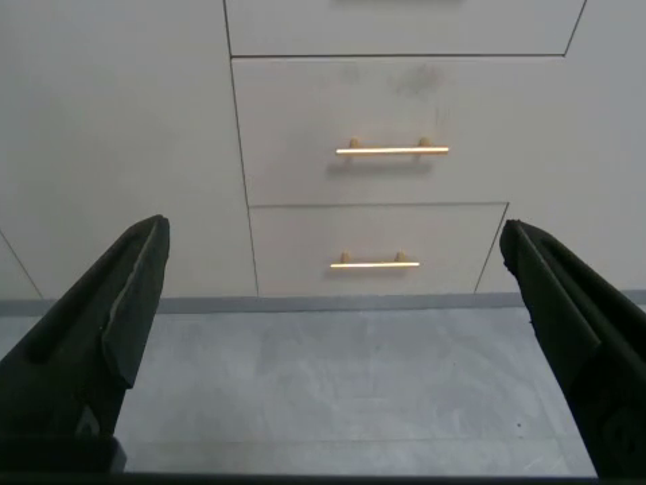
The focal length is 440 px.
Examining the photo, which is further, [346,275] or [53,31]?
[346,275]

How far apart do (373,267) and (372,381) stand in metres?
0.199

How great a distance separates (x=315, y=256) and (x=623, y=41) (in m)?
0.506

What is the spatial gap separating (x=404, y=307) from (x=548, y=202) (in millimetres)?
318

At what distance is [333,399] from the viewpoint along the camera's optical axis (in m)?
0.752

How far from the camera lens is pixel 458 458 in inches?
27.72

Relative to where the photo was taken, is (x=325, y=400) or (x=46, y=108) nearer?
(x=46, y=108)

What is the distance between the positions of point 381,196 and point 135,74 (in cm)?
37.3

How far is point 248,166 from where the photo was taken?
2.029 feet

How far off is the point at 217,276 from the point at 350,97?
39.7 cm

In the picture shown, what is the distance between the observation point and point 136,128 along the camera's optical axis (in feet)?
1.861

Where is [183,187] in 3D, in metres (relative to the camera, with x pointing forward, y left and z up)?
(0.637, 0.204, 0.080)

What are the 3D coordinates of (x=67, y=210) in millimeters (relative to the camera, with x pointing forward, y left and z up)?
(660, 393, 49)

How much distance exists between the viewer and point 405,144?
0.612 metres

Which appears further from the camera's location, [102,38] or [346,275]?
[346,275]

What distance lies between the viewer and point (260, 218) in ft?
2.253

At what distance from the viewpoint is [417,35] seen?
0.512 metres

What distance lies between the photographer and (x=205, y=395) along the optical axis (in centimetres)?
74.6

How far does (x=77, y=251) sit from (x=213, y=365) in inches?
11.98

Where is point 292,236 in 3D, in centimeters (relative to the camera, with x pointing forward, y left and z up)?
(71.8, 5.1, 1.0)

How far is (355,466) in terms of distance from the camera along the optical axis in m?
0.699
